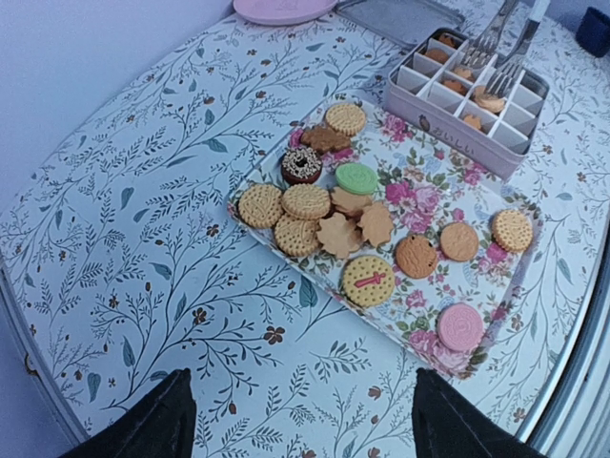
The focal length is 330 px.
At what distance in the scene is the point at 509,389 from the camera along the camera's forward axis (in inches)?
9.36

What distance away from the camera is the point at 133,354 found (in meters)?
0.282

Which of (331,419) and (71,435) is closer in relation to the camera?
(331,419)

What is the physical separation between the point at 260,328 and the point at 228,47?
17.24 inches

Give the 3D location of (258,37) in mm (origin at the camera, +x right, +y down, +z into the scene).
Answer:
(-72, -310, 476)

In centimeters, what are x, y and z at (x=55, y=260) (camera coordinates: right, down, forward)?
(-31.7, 4.5, 33.4)

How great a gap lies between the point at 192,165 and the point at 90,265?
17.4 centimetres

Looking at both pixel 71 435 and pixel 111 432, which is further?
pixel 71 435

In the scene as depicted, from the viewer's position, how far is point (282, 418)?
0.251m

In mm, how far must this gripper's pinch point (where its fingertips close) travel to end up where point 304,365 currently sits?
191

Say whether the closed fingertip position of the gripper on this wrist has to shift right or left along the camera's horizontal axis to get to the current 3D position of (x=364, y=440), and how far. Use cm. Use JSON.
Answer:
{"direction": "right", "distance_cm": 5.4}

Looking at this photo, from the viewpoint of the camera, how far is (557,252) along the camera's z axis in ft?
0.944

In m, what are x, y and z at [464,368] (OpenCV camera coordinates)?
(0.147, 0.130, 0.250)

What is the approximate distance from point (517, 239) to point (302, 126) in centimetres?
26.6

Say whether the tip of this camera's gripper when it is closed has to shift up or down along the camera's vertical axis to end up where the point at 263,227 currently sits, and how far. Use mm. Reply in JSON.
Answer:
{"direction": "up", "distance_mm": 49}

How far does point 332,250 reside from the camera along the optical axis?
291 millimetres

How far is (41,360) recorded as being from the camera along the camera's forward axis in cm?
28.2

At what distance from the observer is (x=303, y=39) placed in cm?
46.3

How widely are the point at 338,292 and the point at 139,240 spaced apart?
0.225m

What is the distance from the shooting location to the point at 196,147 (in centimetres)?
38.3

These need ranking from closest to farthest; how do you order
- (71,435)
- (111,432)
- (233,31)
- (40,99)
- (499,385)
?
(111,432), (499,385), (71,435), (40,99), (233,31)

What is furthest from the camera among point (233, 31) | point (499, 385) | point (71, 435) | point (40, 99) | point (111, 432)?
point (233, 31)

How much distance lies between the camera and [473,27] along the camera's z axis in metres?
0.469

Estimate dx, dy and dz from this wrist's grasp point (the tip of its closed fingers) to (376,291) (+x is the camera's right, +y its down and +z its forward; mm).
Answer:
(67, 8, 189)

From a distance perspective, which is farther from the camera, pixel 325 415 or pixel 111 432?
pixel 325 415

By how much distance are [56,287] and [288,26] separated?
20.80 inches

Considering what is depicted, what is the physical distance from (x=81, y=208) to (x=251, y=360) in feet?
0.978
